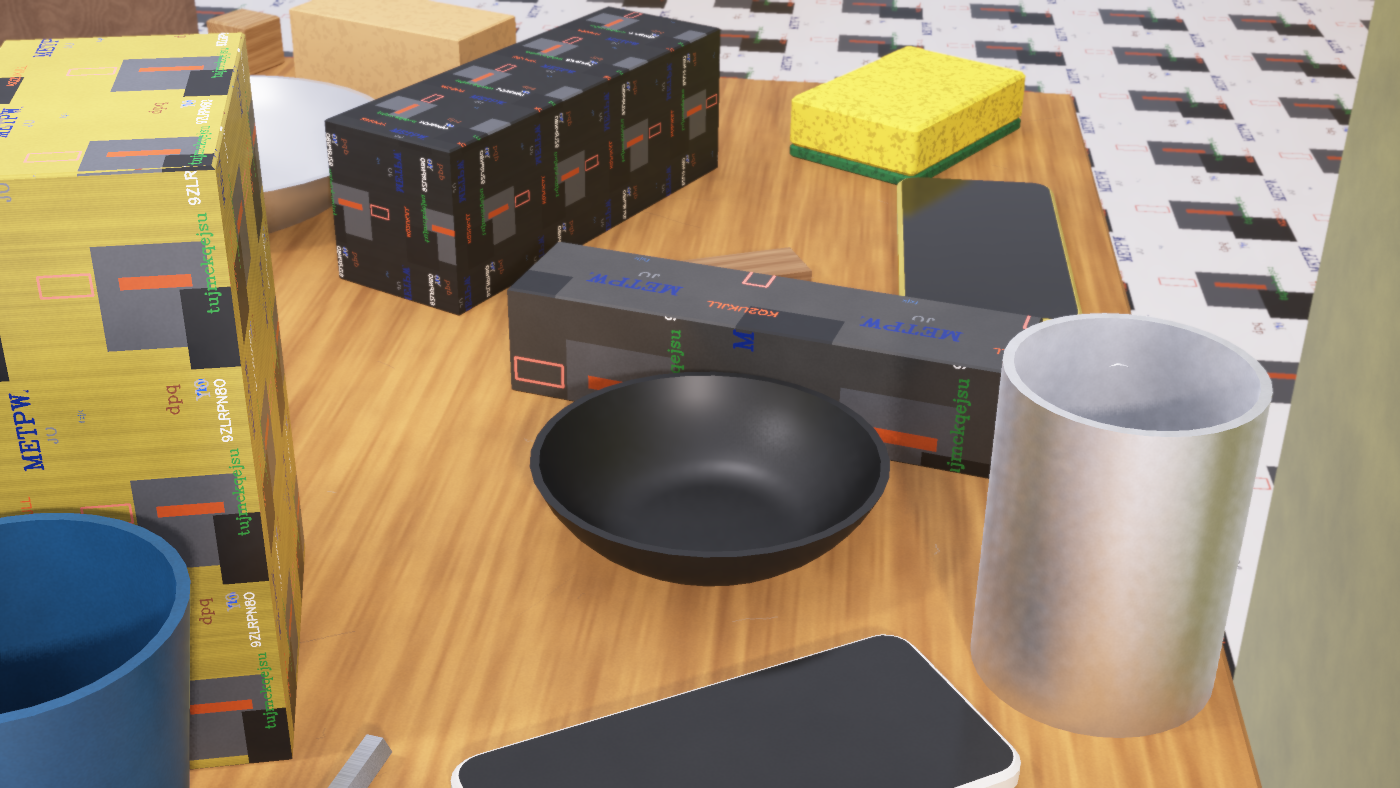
Say the depth of the phone at (984, 246).
Answer: about 750 mm
Identify whichever of the bowl at (709, 475) and the point at (1289, 707) lies farther from the camera.
Answer: the point at (1289, 707)
Which is the far one, the point at (207, 99) or the box at (769, 333)?
Answer: the box at (769, 333)
What is the distance between the phone at (984, 246) and the box at (769, 333), measured point to point?
Answer: about 191 mm
